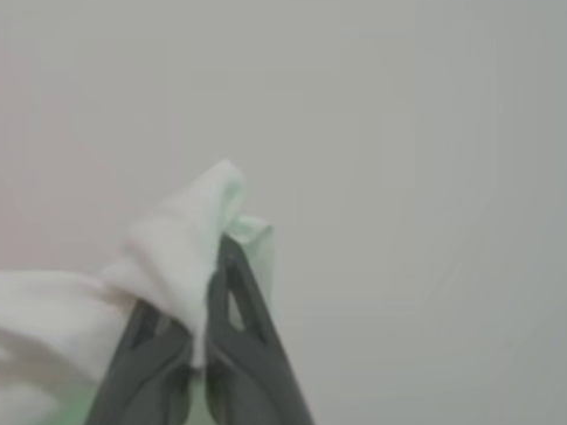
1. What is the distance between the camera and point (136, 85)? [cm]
Around 31.9 centimetres.
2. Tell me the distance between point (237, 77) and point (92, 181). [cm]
Just about 10.5 centimetres.
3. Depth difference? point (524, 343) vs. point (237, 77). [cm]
Around 5.9 centimetres, I think.
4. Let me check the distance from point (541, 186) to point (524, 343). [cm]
roughly 9.8 centimetres
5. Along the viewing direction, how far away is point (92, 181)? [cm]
Somewhere near 33.0 centimetres.
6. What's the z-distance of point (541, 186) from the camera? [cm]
Its depth is about 35.2 centimetres.
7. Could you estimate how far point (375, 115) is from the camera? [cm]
It's roughly 33.5 centimetres from the lens.
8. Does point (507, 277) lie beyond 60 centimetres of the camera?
No.
